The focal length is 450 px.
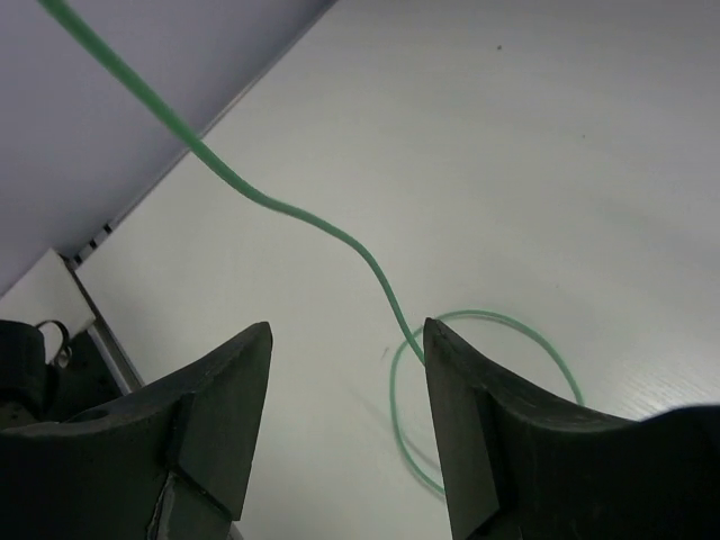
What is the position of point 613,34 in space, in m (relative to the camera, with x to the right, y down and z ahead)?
(0.253, -0.240, 0.441)

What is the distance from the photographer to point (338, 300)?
417 mm

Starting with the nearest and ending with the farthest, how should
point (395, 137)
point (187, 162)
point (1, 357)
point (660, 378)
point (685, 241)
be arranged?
point (660, 378) < point (685, 241) < point (1, 357) < point (395, 137) < point (187, 162)

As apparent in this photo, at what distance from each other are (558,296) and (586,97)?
0.209 meters

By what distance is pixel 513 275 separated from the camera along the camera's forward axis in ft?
1.198

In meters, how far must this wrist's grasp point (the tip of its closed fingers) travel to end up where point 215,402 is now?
0.062

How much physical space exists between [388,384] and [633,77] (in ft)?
1.185

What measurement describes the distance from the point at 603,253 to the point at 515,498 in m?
0.332

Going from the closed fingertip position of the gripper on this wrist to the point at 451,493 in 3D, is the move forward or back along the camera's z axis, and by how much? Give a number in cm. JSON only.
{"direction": "back", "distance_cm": 4.2}

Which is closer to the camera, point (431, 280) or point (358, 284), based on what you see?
point (431, 280)

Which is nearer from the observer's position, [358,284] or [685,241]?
[685,241]

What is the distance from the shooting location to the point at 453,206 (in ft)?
1.368

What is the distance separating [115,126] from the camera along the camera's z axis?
612mm

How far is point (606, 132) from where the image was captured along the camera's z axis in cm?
39.3

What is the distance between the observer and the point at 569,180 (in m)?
0.385

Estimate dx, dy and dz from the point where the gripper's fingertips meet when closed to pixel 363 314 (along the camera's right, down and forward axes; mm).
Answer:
(7, 18, 251)

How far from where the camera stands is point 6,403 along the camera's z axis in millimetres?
367

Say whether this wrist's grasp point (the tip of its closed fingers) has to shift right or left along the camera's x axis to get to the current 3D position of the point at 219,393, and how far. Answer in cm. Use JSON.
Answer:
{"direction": "left", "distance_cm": 2.6}

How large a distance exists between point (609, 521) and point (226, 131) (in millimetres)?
643

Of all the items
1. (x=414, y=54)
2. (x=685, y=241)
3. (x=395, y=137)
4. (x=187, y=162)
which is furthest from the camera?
(x=187, y=162)

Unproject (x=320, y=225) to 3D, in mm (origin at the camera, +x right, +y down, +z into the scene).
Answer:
(-44, -49, 459)

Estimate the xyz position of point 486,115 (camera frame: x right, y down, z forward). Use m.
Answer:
(0.127, -0.162, 0.453)

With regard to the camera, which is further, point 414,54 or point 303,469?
point 414,54

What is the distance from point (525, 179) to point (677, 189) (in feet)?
0.381

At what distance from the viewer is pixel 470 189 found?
0.419 metres

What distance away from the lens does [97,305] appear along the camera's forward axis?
0.544m

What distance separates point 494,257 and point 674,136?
180 mm
